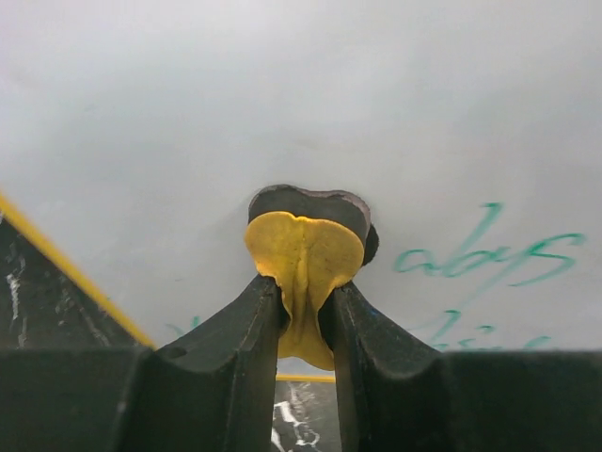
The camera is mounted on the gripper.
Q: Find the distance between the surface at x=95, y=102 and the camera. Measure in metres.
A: ~0.111 m
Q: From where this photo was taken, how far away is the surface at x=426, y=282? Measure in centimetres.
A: ~15.1 cm
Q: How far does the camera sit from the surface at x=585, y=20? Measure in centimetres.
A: ~8.8 cm
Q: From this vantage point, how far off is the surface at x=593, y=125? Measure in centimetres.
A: ~10.5 cm
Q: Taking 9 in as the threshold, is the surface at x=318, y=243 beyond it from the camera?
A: no
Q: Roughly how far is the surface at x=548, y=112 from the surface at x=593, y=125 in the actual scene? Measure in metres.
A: ~0.013 m
